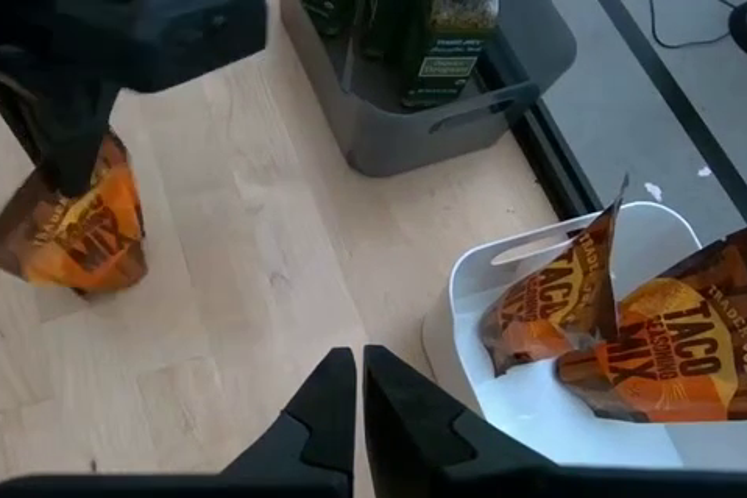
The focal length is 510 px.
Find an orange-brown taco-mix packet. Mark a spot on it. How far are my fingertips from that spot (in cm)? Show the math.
Where the fingertips would meet: pixel (353, 370), depth: about 10.9 cm
Orange-brown taco-mix packet: pixel (699, 364), depth: about 23.5 cm
Forward = object depth - fingertip depth = 23.5 - 10.9 = 12.6 cm
Right of the fingertips: about 17.6 cm
Down from the fingertips: about 1.9 cm
Total distance = sqrt(forward^2 + right^2 + down^2) = sqrt(12.6^2 + 17.6^2 + 1.9^2) = 21.7 cm
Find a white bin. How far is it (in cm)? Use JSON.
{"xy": [529, 406], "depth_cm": 30.3}
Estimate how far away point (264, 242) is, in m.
0.331
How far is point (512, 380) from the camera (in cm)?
30.8
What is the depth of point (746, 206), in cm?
134.5
